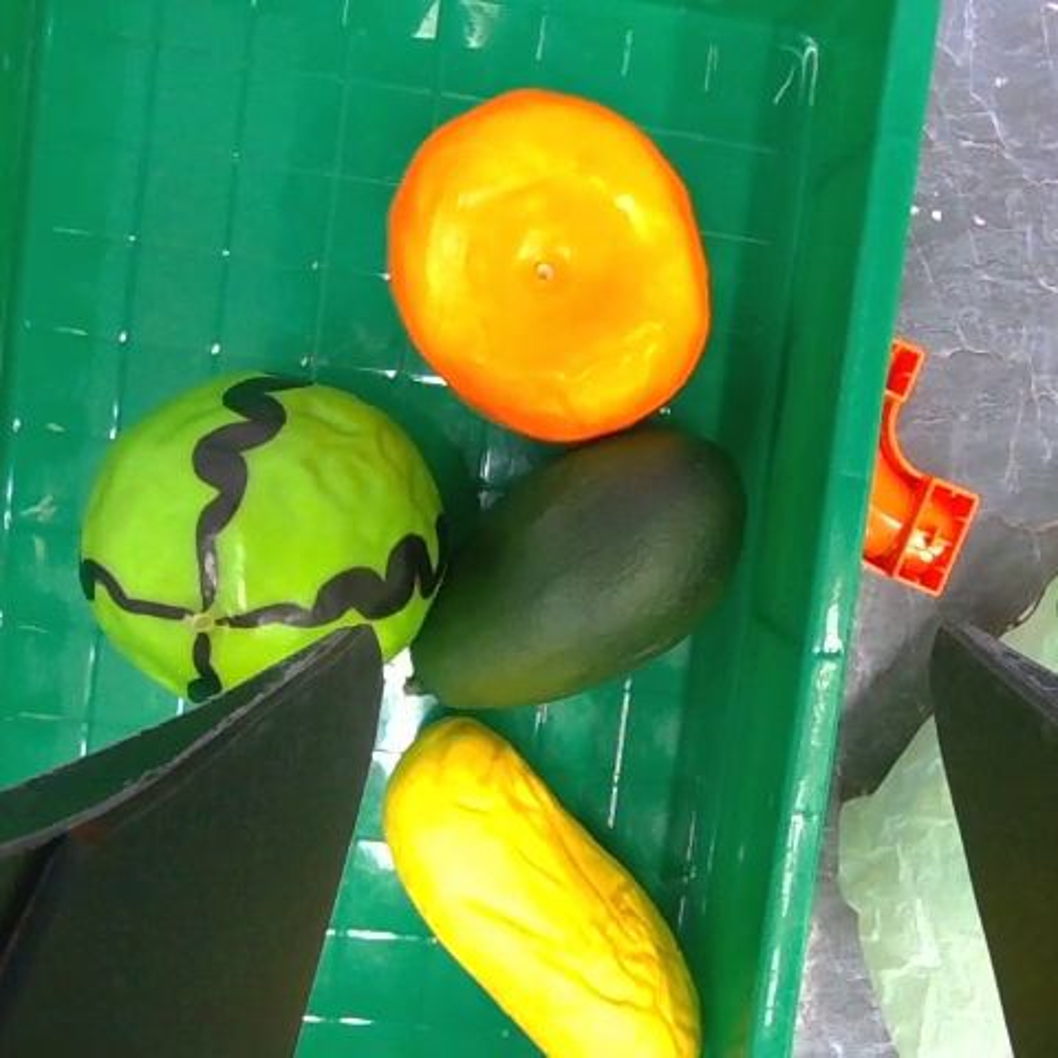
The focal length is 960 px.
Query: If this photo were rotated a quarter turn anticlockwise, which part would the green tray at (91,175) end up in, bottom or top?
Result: bottom
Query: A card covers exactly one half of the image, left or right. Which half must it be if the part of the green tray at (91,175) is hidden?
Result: left
